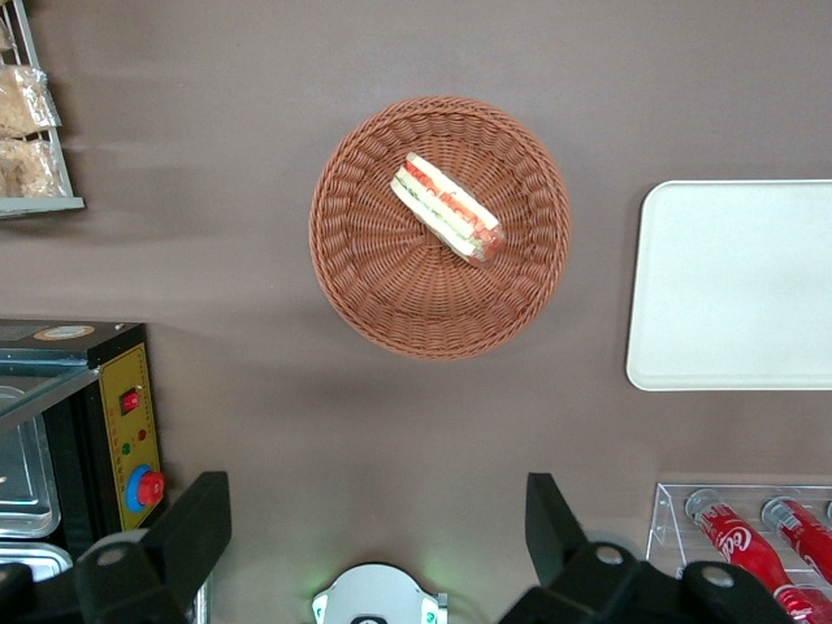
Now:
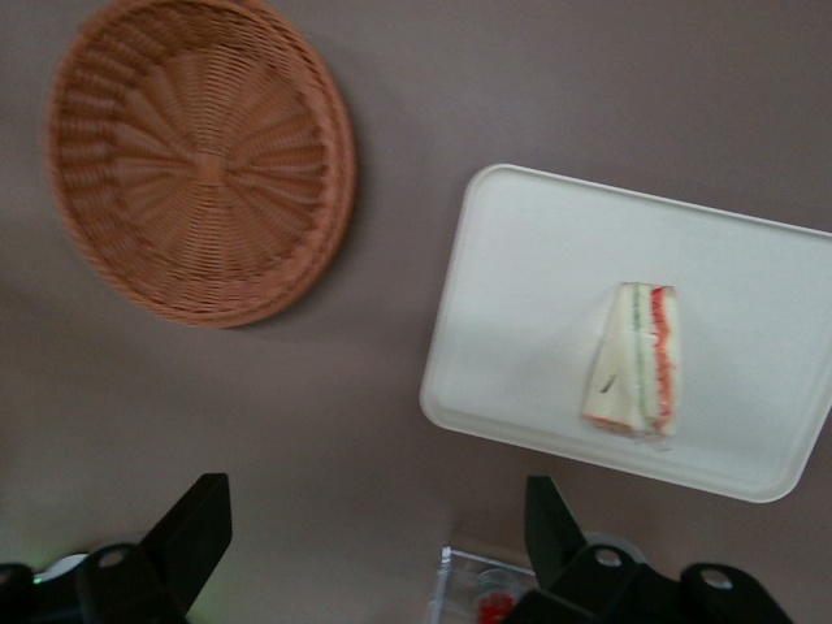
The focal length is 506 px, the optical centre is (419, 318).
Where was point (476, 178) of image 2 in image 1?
[648, 196]
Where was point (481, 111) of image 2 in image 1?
[642, 142]
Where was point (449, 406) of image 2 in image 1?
[646, 373]
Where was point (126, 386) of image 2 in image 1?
[376, 422]
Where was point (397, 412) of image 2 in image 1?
[605, 388]
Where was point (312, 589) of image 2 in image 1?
hidden
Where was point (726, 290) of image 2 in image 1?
out of view
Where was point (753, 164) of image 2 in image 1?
out of view
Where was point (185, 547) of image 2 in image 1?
on the gripper
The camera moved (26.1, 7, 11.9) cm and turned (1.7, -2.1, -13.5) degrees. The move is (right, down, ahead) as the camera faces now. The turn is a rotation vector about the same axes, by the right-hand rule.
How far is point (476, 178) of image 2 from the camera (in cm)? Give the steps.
In image 1: (648, 196)
Lens distortion: small
Without the rotation = (648, 196) rotated by (-1.7, 2.1, 13.5) degrees = (690, 269)
Parallax in x = 690 - 476 = 214 px
Pixels from centre = 690 - 419 = 271 px
Depth = (focal length × move right - pixels from centre × move ahead) / parallax = (506 × 26.1 - 271 × 11.9) / 214 = (13206.6 - 3224.9) / 214 = 9981.7 / 214 = 46.6 cm
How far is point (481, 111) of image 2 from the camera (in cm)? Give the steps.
In image 1: (642, 142)
Lens distortion: small
Without the rotation = (642, 142) rotated by (-1.7, 2.1, 13.5) degrees = (696, 215)
Parallax in x = 696 - 481 = 215 px
Pixels from centre = 696 - 419 = 277 px
Depth = (focal length × move right - pixels from centre × move ahead) / parallax = (506 × 26.1 - 277 × 11.9) / 215 = (13206.6 - 3296.3) / 215 = 9910.3 / 215 = 46.1 cm
